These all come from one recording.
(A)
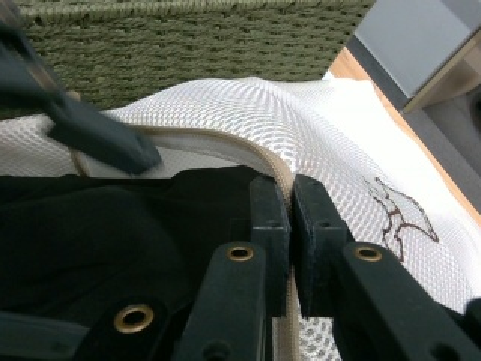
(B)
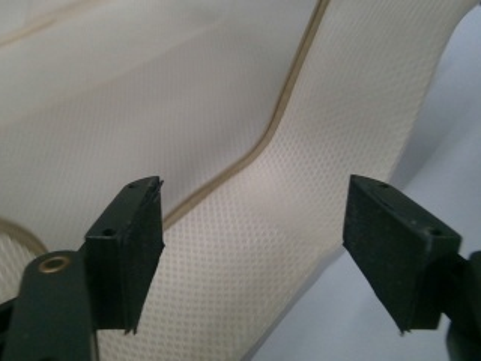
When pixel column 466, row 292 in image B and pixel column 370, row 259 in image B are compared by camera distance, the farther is pixel column 370, row 259 in image B.
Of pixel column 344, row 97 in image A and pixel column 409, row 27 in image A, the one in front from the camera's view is pixel column 344, row 97 in image A.
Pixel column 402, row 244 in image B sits 3in from the camera.
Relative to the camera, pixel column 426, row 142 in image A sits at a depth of 53in.
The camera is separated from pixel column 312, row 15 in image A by 12in.
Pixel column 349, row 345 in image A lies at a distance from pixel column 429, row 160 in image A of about 15in.
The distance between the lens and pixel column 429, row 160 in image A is 15in.
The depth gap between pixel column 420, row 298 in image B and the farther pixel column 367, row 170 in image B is 5in.
